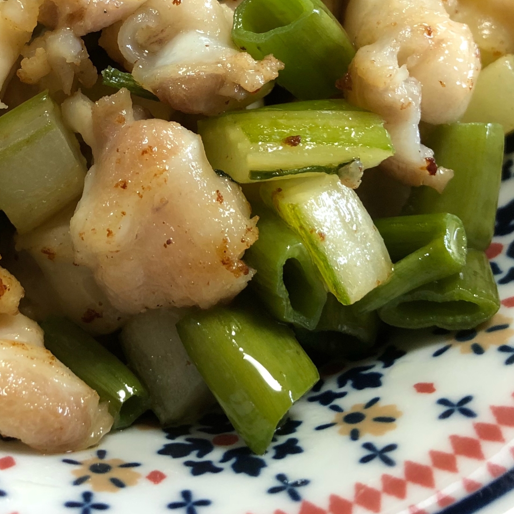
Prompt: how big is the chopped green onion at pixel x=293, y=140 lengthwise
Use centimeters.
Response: 2.6 cm

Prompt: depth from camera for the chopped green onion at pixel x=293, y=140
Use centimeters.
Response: 17.3 cm

